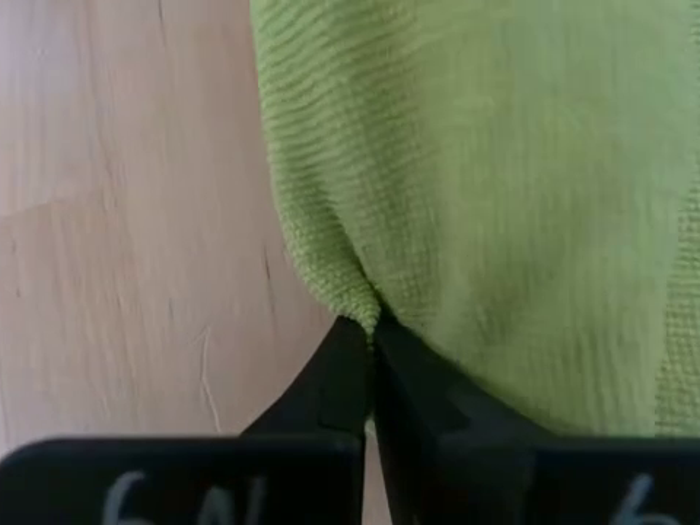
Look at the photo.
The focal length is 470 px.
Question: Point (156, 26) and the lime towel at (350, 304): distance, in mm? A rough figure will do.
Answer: ~91 millimetres

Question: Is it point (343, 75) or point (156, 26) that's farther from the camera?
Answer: point (156, 26)

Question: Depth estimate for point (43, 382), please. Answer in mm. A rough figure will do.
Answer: ~121 millimetres

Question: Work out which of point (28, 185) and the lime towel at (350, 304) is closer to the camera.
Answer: the lime towel at (350, 304)

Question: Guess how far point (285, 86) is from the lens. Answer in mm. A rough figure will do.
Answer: ~107 millimetres

